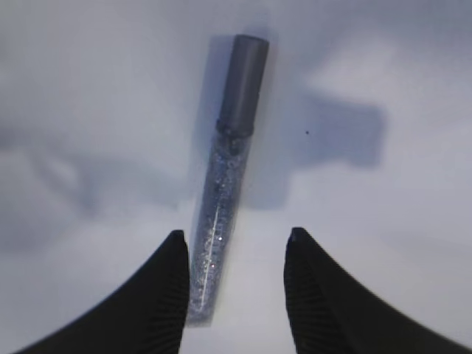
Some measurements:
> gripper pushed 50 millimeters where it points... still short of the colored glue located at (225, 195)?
No.
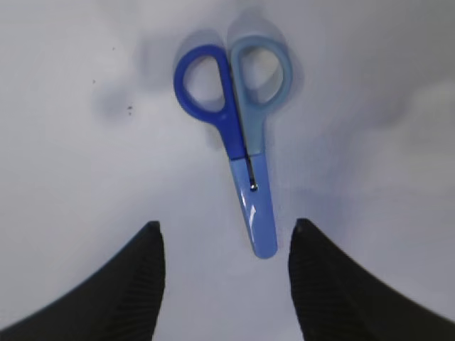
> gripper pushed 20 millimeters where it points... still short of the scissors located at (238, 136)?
Yes.
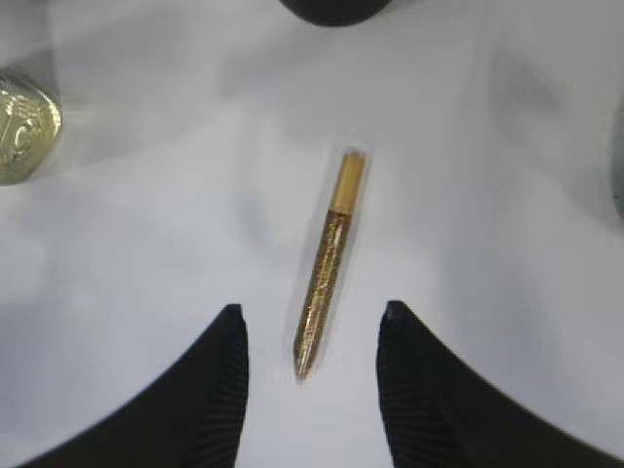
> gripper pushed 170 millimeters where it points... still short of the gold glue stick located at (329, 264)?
No.
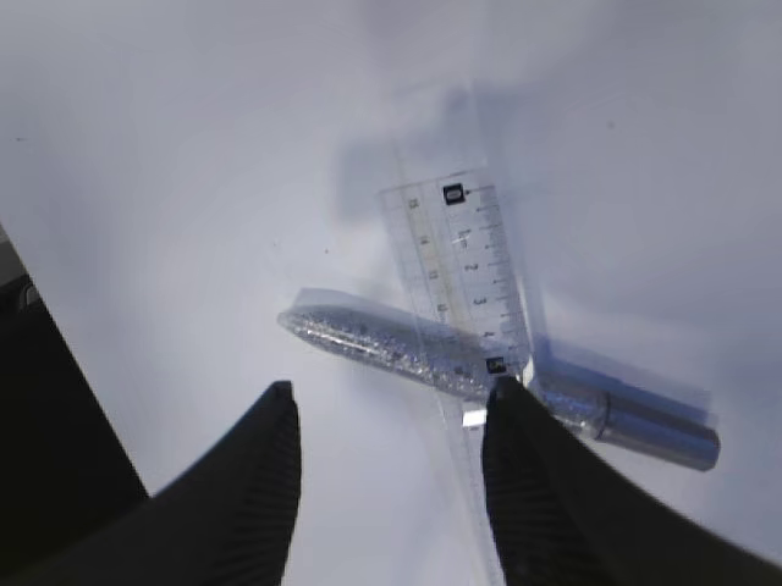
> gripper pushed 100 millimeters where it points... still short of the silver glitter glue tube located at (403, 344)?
No.
